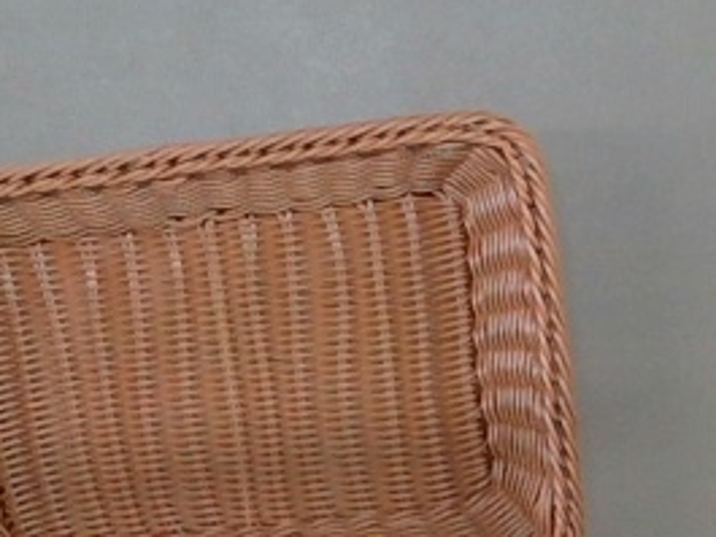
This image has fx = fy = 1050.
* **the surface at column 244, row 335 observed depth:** 56.0 centimeters
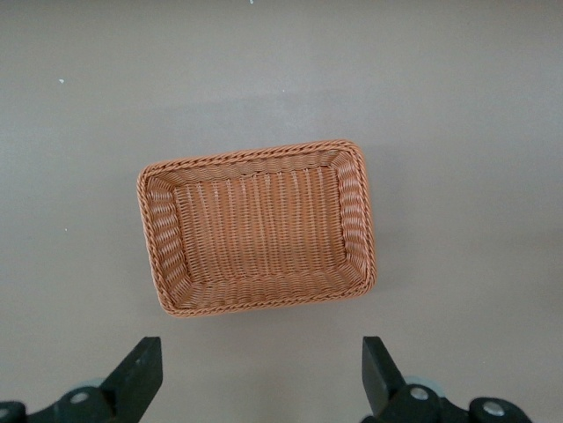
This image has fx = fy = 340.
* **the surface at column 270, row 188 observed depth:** 55.8 centimeters
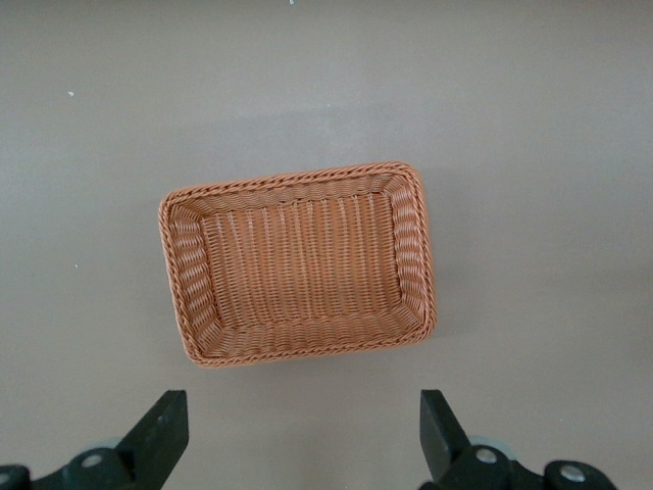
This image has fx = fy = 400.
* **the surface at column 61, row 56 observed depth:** 53.3 centimeters
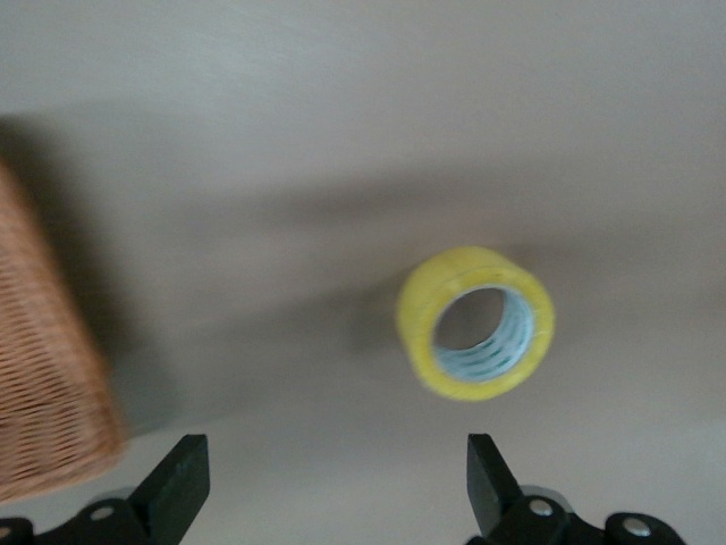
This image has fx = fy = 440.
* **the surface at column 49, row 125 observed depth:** 26.5 centimeters
